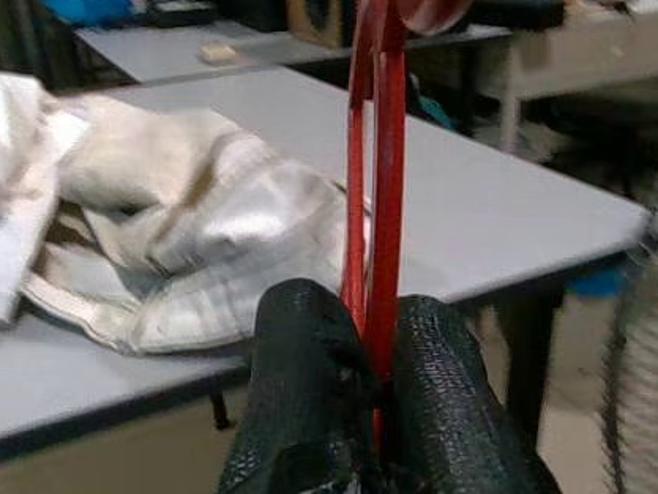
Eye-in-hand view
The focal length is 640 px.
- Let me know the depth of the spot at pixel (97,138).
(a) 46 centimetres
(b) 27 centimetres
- (a)
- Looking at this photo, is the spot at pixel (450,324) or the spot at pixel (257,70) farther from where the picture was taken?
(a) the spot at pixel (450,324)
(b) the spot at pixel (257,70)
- (b)
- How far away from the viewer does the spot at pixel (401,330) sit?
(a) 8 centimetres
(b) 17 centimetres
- (a)
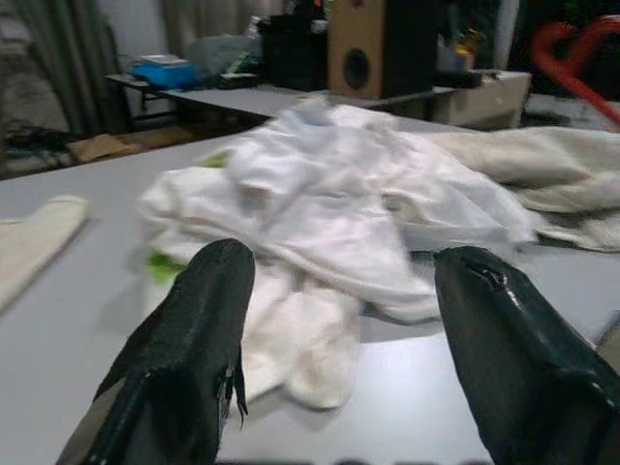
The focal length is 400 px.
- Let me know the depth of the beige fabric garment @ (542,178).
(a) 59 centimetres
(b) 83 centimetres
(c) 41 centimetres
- (c)
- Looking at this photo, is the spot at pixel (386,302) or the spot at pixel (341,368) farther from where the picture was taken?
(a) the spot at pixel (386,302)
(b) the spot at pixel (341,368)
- (a)
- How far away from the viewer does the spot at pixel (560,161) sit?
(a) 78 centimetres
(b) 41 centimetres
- (b)
